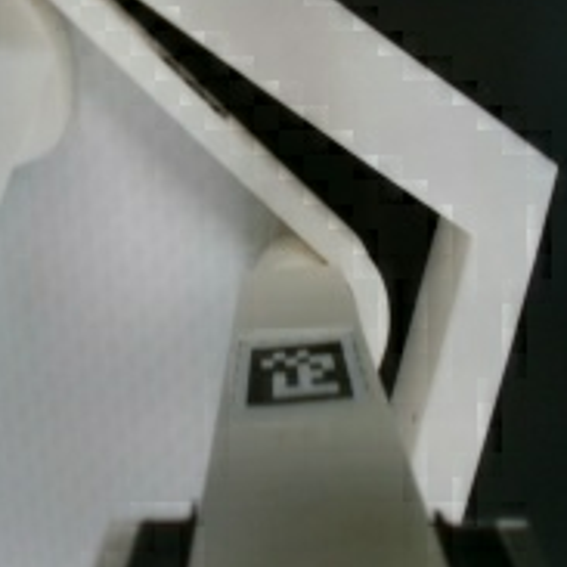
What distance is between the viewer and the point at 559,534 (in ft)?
0.638

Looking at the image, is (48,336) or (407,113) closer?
(407,113)

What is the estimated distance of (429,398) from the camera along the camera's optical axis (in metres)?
0.155

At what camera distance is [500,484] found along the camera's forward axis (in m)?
0.191

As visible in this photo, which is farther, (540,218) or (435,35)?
(435,35)

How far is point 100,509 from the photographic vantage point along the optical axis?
0.187m

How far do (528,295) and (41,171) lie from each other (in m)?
0.177

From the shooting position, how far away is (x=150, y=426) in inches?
7.22

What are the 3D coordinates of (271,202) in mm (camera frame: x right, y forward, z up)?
(-4, 149, 14)

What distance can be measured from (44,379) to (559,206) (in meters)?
0.191

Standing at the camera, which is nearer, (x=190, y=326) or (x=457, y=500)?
(x=457, y=500)

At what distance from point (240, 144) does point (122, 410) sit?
0.255 feet

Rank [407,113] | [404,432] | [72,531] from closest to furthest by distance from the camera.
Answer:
[407,113] → [404,432] → [72,531]

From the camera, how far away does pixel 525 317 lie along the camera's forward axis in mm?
183

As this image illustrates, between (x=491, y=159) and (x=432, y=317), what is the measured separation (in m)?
0.036

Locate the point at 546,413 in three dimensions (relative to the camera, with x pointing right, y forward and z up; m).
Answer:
(0.101, 0.188, -0.028)

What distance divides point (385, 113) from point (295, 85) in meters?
0.026

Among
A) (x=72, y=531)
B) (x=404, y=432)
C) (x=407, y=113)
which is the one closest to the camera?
(x=407, y=113)

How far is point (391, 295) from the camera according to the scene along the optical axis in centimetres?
18.1

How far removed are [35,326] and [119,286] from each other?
0.032m

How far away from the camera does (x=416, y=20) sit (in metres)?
0.169

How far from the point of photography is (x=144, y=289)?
0.580 feet

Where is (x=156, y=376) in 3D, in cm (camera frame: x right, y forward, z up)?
(-4.7, 18.1, -1.9)
